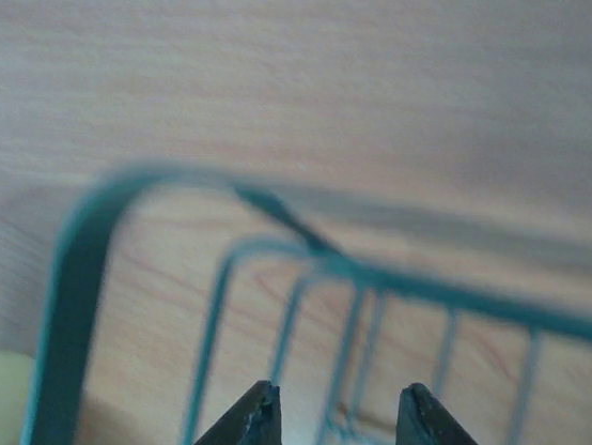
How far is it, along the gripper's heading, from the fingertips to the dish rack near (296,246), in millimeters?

I'd say 103 mm.

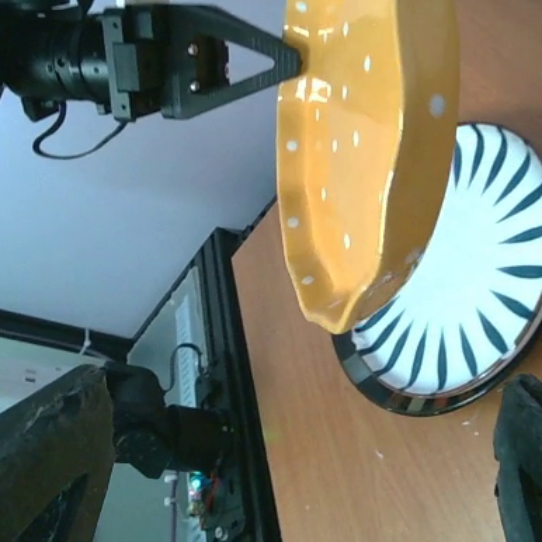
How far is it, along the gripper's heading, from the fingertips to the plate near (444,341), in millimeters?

I'd say 219 mm.

